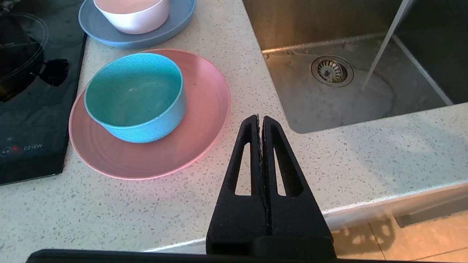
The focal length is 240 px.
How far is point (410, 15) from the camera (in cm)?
67.4
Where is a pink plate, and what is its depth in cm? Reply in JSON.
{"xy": [127, 161], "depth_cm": 29.2}
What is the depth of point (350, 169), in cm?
28.8
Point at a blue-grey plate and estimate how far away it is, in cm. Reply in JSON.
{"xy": [95, 24], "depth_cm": 39.6}
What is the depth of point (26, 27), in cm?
42.1
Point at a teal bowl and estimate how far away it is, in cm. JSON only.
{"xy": [135, 100], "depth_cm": 32.7}
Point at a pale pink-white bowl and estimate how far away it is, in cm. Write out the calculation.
Pixel: (137, 16)
Endpoints: (105, 17), (167, 17)
Size in the image = 167 − 105 = 62 px
Actual size ≈ 9.6 cm
Depth = focal length × actual size ÷ size in the image = 240 × 9.6 ÷ 62 = 37.2 cm
